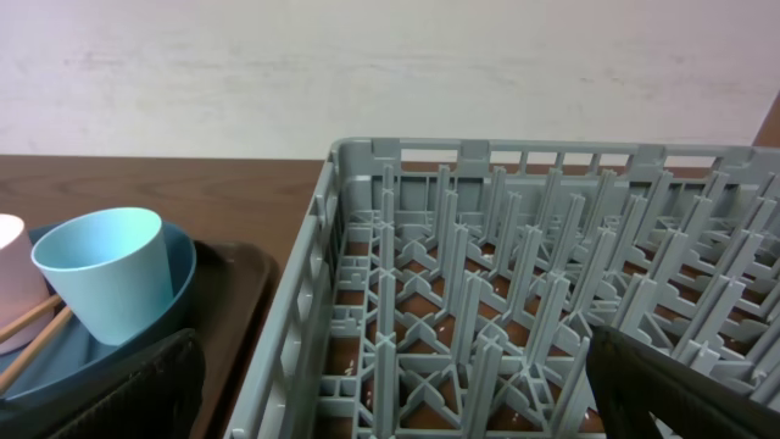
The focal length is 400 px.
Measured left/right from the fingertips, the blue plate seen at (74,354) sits 229 mm to the left.
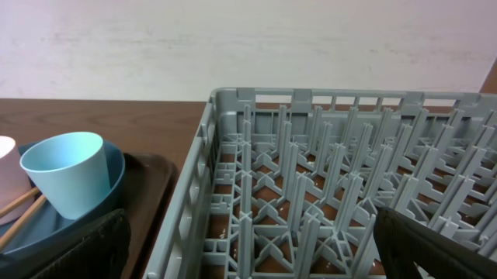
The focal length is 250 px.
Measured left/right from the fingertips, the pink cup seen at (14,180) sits 256 mm to the left.
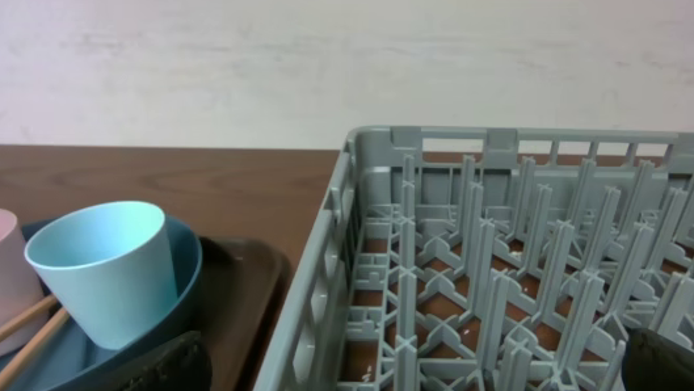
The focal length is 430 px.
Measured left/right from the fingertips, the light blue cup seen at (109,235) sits 212 mm to the left.
